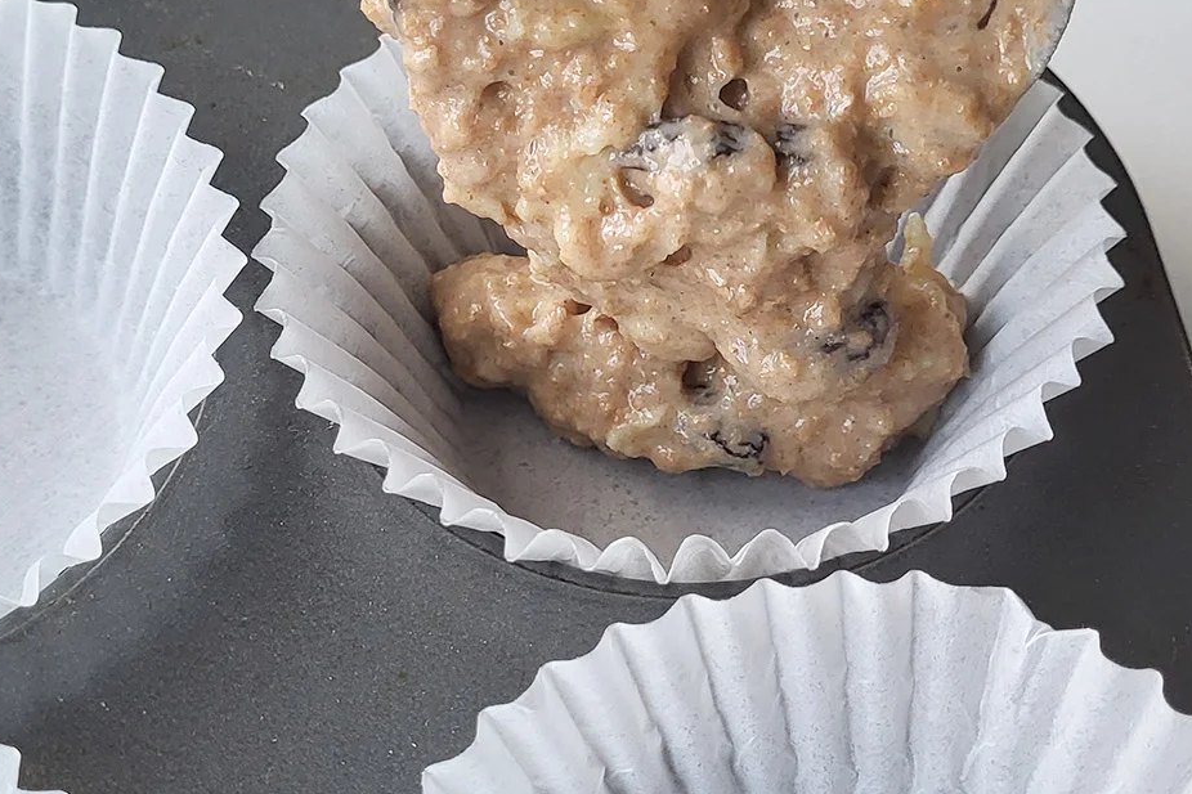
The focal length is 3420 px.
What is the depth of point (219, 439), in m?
0.312
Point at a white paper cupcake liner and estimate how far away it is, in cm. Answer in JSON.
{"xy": [612, 503], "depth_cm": 31.8}
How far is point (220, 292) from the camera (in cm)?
30.8
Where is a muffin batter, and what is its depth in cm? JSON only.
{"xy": [716, 49], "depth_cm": 27.9}
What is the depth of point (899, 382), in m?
0.305
